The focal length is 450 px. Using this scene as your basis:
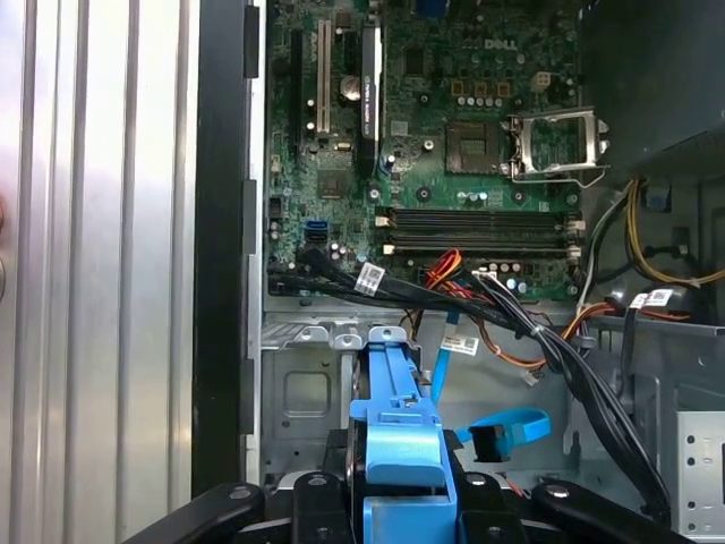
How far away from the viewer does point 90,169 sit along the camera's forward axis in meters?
0.356

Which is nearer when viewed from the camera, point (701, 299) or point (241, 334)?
point (241, 334)

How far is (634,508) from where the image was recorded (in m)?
0.295

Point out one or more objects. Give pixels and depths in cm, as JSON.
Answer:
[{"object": "caddy", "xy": [397, 425], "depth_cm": 11.6}]

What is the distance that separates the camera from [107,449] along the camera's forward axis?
0.352 m

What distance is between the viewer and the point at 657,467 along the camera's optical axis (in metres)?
0.261

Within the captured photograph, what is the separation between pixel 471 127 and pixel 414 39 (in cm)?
8.4

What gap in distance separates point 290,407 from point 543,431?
21.0 cm

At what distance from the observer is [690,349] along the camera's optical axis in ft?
0.797

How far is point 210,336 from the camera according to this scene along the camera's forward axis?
7.22 inches

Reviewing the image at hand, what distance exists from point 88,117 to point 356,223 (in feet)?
0.762

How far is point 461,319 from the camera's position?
1.010 feet

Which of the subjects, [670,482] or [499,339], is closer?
[670,482]

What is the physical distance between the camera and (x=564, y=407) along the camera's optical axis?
0.369m

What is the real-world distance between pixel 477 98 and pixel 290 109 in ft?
0.481

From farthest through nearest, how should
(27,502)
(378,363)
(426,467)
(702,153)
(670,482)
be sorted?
(27,502) > (702,153) > (670,482) > (378,363) > (426,467)

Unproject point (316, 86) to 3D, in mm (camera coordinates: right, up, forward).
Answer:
(-33, 144, 340)

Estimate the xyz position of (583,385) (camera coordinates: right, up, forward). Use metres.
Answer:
(0.133, -0.065, 0.265)
